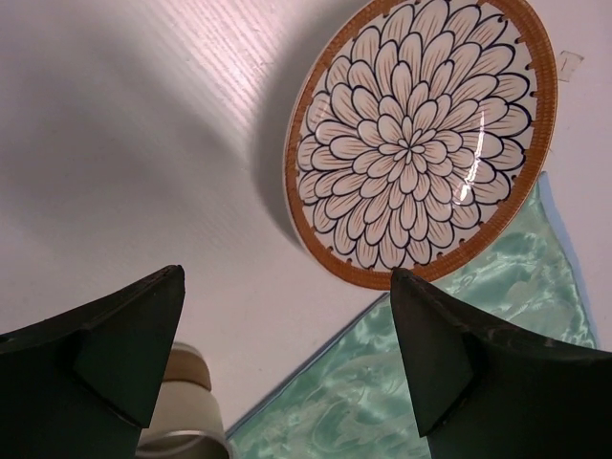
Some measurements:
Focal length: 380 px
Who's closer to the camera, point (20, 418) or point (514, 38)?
point (20, 418)

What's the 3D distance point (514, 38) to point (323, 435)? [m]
0.385

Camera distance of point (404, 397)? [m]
0.410

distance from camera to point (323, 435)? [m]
0.389

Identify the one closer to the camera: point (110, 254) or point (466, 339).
point (466, 339)

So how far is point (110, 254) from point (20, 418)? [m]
0.188

